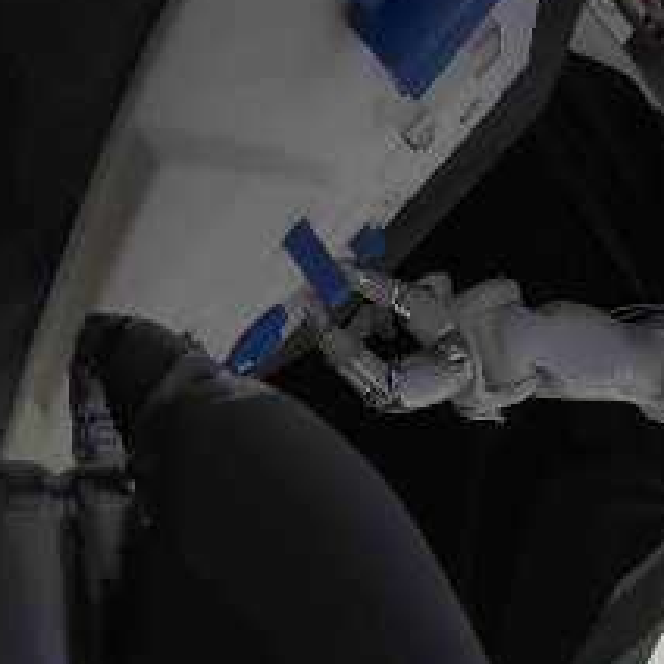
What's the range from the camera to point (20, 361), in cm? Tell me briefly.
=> The z-distance from the camera to point (20, 361) is 11.3 cm.
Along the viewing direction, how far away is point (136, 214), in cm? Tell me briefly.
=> Seen from the camera, point (136, 214) lies at a depth of 10.7 cm.
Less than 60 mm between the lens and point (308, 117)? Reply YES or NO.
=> NO
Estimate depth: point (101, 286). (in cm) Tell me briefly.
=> In camera coordinates, point (101, 286) has a depth of 11.5 cm.
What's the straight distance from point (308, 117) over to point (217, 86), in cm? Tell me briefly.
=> Point (308, 117) and point (217, 86) sit about 5.6 cm from each other.
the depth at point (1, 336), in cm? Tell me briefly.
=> From where the picture was taken, point (1, 336) is about 9.8 cm away.
